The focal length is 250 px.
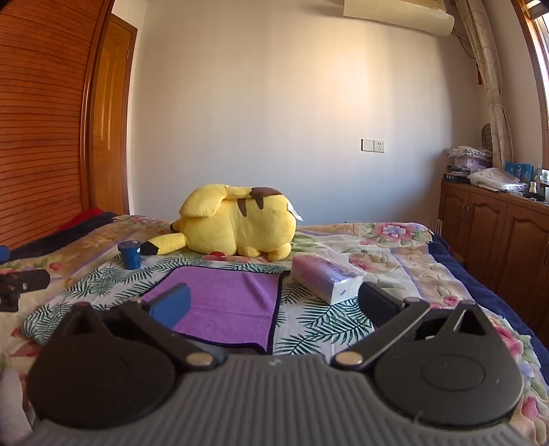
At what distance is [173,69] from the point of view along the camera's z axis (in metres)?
1.605

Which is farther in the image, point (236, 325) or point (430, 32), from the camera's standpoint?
point (430, 32)

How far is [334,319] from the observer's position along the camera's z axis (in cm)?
44.0

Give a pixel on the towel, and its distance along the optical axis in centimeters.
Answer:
(226,302), 48.2 centimeters

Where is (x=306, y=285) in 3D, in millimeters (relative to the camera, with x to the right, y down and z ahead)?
(69, 136, 552)

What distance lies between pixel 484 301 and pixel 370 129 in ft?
4.657

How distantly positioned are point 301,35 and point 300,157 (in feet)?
3.096

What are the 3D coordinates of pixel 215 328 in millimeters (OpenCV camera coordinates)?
(-101, 175, 398)

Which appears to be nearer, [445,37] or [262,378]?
[262,378]

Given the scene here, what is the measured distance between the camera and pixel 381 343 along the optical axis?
0.203 ft

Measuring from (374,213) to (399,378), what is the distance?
5.953 feet

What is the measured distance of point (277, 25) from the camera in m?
1.456

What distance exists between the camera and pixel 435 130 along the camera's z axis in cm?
151.3

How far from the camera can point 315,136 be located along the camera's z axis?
165.1 centimetres

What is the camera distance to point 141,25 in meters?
1.494

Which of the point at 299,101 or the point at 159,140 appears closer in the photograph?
the point at 299,101

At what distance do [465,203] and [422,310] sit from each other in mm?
1674

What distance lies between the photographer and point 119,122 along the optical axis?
5.317 feet
